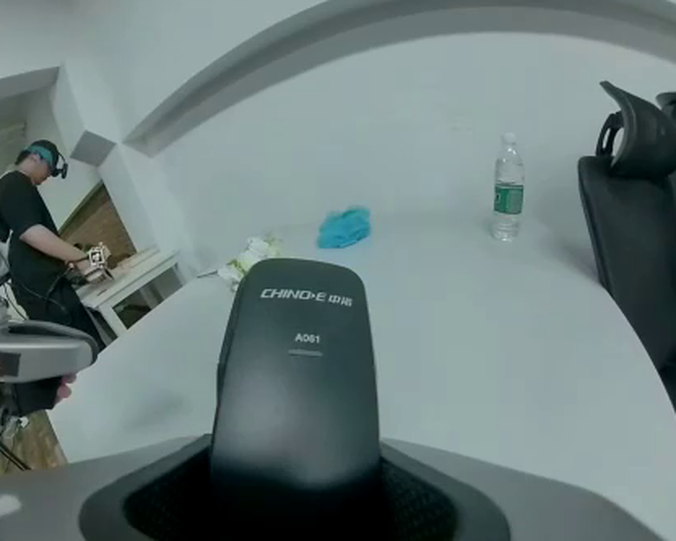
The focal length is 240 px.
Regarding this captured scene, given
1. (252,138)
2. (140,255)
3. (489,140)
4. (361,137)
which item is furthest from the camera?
(140,255)

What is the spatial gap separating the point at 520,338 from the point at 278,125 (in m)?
1.077

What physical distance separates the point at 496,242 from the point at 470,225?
13.6 cm

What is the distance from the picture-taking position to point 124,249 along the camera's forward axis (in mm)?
1870

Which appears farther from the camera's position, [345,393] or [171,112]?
[171,112]

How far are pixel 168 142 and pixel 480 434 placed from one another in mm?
1707

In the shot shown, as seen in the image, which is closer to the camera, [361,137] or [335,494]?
[335,494]

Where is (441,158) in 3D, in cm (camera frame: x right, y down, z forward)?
(35.9, -39.1, 83.4)

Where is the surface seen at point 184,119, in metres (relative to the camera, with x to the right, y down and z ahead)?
(-0.751, -0.832, 1.070)

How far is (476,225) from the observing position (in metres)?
0.650

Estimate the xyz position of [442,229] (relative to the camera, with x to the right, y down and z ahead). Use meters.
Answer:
(0.276, -0.111, 0.651)

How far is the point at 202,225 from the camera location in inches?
53.22

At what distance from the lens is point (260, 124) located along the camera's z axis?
98.5cm

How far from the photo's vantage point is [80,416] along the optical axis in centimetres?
23.0

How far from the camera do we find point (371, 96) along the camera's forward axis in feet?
2.687

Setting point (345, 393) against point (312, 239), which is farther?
point (312, 239)

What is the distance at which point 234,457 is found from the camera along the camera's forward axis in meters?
0.060

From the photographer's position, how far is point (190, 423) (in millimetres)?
231

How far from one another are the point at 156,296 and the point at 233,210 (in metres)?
1.136

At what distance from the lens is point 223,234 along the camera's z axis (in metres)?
1.321

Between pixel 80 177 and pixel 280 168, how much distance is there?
2.060 meters

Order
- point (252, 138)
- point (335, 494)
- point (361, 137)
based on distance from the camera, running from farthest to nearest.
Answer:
point (252, 138) → point (361, 137) → point (335, 494)

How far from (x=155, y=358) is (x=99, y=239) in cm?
278.6
